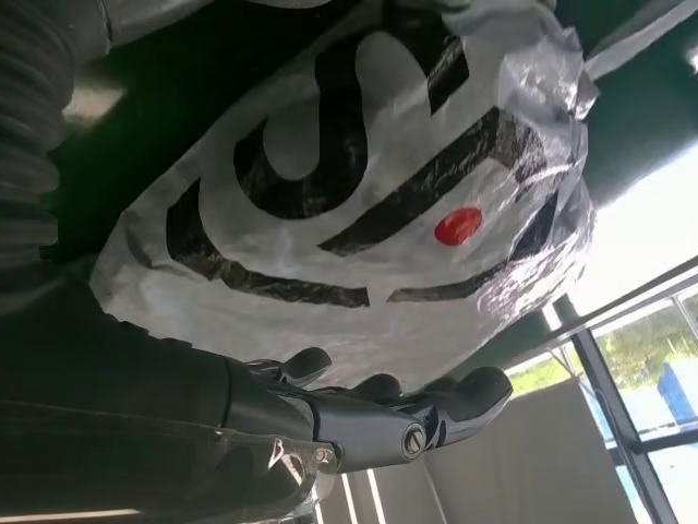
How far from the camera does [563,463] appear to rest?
2.631 m

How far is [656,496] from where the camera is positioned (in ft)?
8.454

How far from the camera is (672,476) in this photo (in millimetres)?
2559

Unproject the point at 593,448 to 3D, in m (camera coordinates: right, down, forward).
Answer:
(1.364, 1.036, 2.501)

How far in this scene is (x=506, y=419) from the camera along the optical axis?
9.793ft

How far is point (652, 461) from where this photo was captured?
2.656 m

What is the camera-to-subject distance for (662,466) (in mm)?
2608

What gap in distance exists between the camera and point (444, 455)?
3351mm

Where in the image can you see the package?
(353, 198)

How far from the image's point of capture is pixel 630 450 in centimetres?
268.0
